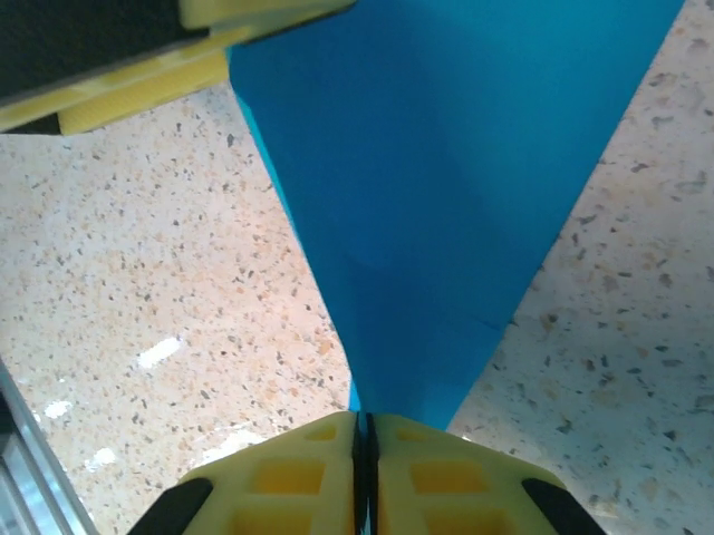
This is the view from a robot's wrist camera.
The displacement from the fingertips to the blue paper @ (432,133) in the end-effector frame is 1.7 cm to the right, 5.5 cm up and 4.4 cm forward.
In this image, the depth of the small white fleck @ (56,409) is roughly 22.0 cm.
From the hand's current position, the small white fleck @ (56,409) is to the left.
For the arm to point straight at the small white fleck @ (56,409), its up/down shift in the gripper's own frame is 8.8 cm down.
